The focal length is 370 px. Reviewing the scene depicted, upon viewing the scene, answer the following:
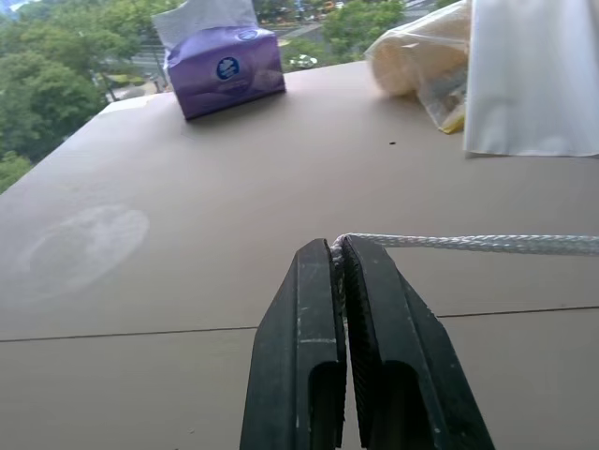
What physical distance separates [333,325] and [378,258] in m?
0.02

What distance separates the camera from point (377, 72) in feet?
1.11

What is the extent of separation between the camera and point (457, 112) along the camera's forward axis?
0.26 m

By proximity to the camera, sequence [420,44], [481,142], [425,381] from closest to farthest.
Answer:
[425,381] < [481,142] < [420,44]

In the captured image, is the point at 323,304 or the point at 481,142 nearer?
the point at 323,304

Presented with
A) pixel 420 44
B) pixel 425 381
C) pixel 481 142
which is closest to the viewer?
pixel 425 381

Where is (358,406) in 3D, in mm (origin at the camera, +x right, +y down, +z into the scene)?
(11, 34, 69)

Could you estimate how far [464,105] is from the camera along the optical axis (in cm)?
25.8

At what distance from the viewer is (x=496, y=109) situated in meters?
0.24

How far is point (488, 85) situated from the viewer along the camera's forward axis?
246 mm

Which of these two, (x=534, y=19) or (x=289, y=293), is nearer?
(x=289, y=293)

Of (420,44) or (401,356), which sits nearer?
(401,356)

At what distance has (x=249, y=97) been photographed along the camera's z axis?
411 mm

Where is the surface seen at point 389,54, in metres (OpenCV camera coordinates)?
(0.080, -0.155, 0.328)

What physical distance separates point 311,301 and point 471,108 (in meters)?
0.23

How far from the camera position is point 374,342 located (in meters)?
0.06

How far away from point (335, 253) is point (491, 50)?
0.24 meters

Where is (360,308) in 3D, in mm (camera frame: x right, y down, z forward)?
(11, 15, 69)

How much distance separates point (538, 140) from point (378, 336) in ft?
0.70

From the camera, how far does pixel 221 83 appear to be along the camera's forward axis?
0.39 meters

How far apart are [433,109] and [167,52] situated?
0.31 metres

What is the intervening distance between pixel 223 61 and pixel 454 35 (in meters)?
0.22

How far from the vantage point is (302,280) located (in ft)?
0.24
